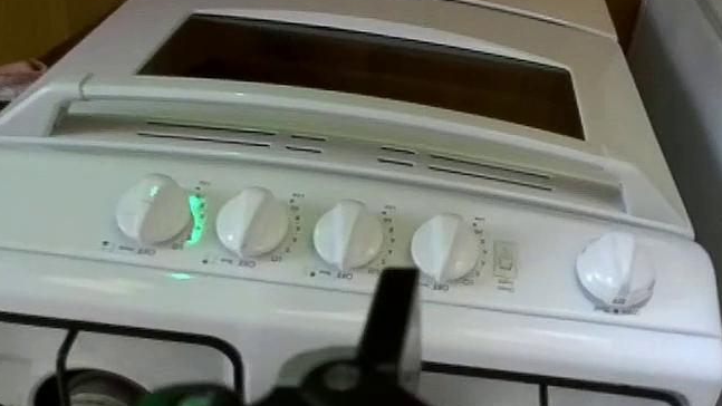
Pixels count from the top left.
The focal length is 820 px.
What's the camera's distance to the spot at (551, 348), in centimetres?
57.7cm
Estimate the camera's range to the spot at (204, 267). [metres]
0.606m
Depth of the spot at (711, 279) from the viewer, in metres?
0.616m
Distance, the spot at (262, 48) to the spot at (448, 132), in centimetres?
37.3cm
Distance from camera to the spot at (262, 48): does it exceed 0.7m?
yes
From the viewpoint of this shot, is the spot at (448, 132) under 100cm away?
yes
